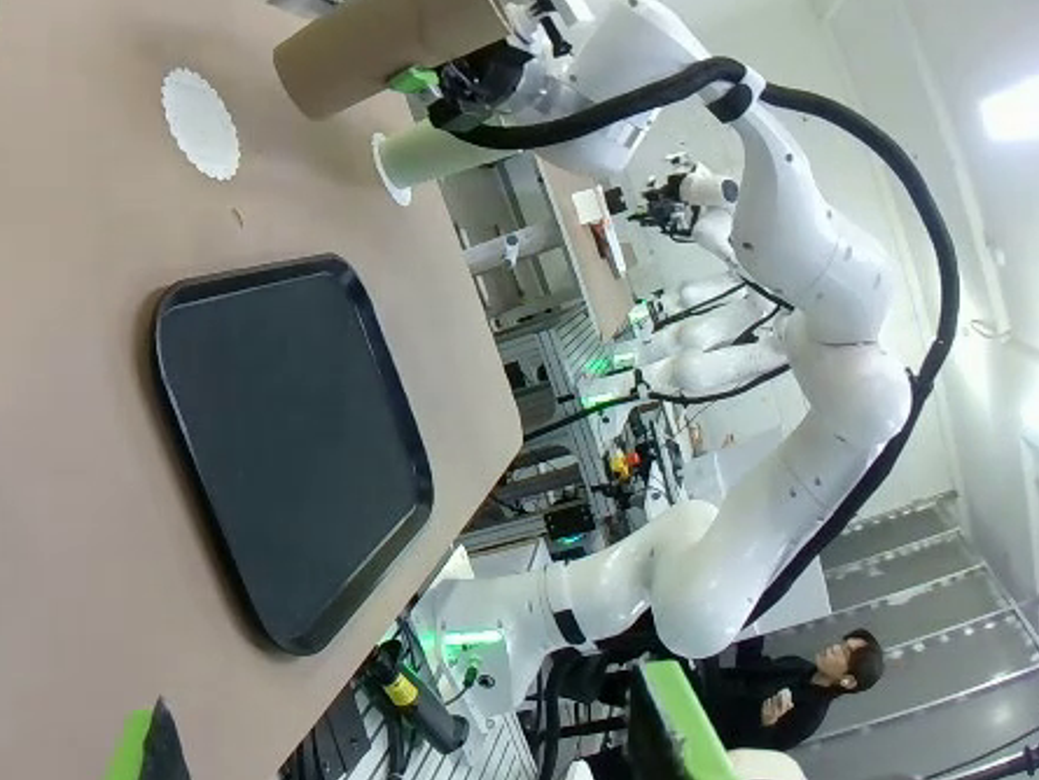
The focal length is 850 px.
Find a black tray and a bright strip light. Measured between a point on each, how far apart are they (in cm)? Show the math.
Black tray: at (295, 426), depth ≈ 63.8 cm
Bright strip light: at (1037, 106), depth ≈ 254.0 cm
Difference across the image ≈ 279.0 cm
Depth difference = 254.0 − 63.8 = 190.2 cm
Straight-line distance = √(difference across the image² + depth difference²) = √(279.0² + 190.2²) = 337.7 cm
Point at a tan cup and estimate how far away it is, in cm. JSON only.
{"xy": [430, 12], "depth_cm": 52.6}
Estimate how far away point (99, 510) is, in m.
0.426
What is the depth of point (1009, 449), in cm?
353.5
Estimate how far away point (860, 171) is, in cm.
422.2
